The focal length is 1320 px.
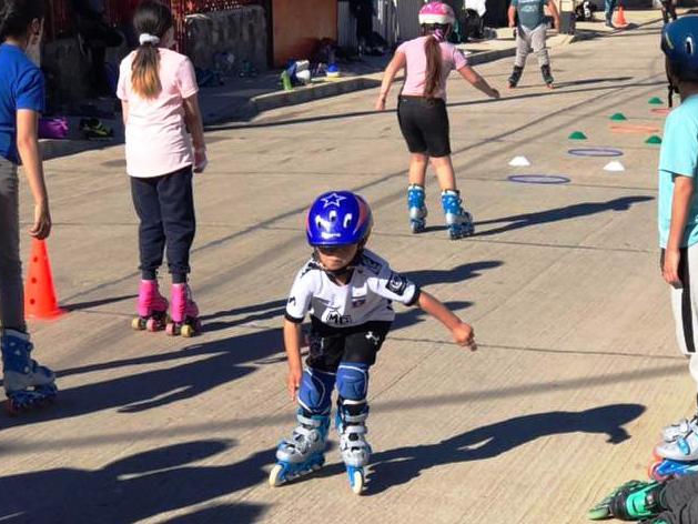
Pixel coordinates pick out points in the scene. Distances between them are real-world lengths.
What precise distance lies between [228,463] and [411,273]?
138 inches

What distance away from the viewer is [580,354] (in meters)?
6.86

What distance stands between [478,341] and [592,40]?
2680cm

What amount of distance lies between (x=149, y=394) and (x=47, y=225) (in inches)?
39.2

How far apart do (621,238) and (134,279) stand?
356cm

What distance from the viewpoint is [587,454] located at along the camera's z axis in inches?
215

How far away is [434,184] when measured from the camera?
12060 mm

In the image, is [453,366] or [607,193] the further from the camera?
[607,193]

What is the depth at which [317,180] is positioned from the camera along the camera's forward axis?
41.2 ft

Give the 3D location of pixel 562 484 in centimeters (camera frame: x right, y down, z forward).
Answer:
(83, 87, 515)

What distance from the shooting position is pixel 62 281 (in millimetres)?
8748

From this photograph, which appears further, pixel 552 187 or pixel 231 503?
pixel 552 187

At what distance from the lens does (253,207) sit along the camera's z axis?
11229mm

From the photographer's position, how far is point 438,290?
8272mm

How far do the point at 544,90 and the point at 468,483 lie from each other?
16.1m

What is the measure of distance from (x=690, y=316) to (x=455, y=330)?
0.91 meters

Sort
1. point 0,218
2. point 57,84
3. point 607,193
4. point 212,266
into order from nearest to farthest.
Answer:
point 0,218
point 212,266
point 607,193
point 57,84

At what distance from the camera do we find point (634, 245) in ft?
30.9

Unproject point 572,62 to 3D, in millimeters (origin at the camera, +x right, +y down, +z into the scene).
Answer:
(4388, -3919, 25893)

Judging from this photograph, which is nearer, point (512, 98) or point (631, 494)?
point (631, 494)

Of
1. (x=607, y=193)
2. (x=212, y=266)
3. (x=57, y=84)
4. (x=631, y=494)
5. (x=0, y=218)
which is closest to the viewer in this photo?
(x=631, y=494)

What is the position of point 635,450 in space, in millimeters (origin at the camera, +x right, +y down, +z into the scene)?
(1192, 783, 5481)

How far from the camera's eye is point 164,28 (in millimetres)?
7151
